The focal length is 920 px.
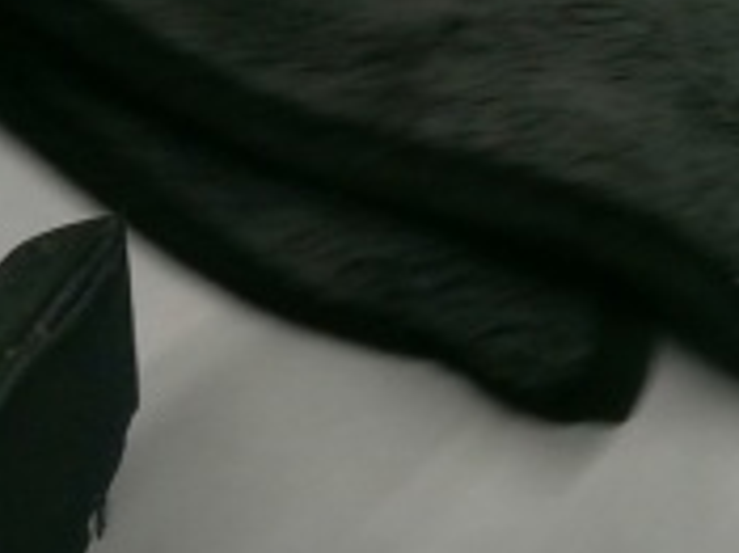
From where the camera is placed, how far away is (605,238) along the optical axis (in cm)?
13.9

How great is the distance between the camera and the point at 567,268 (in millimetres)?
142

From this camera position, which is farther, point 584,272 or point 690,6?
point 690,6

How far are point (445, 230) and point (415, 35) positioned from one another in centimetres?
3.2

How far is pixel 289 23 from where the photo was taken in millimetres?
138

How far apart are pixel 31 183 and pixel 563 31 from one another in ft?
0.293

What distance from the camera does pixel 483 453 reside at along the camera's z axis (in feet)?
0.438

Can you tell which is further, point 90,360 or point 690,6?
point 690,6

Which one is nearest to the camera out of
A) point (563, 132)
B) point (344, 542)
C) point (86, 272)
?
point (86, 272)

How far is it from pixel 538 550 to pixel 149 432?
5.6cm

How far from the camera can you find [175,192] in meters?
0.133

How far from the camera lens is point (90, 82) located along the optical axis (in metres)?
0.135

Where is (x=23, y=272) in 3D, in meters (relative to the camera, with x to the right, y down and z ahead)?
(-0.031, 0.000, 0.082)

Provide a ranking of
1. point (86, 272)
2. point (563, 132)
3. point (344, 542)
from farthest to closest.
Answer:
point (563, 132) → point (344, 542) → point (86, 272)

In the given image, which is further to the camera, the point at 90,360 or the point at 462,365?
the point at 462,365

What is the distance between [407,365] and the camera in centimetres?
13.6

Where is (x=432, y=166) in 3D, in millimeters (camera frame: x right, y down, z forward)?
(9, -17, 137)

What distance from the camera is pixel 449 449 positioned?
133mm

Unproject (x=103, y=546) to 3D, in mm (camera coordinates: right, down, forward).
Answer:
(-34, 34, 117)

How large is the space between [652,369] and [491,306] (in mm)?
28

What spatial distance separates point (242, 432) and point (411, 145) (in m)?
0.048

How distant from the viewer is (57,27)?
0.429 ft
